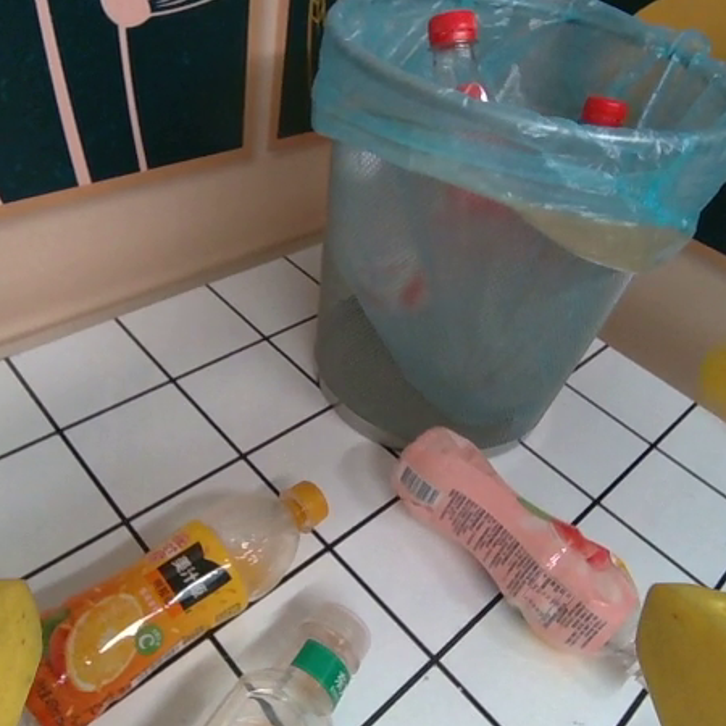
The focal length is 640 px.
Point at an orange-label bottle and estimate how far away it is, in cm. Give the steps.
Location: (112, 631)
Opposite edges: (95, 587), (153, 666)
Span in pixels = sqrt((153 - 95)**2 + (666 - 587)**2) = 98 px
Physical span ~ 5.2 cm
Distance from the camera = focal length * physical span / span in pixels = 640 * 5.2 / 98 = 34.0 cm
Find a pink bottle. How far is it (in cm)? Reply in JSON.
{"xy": [575, 591], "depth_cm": 37.7}
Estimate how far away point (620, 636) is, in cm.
37.6
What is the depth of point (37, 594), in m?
0.393
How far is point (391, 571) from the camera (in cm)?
43.8
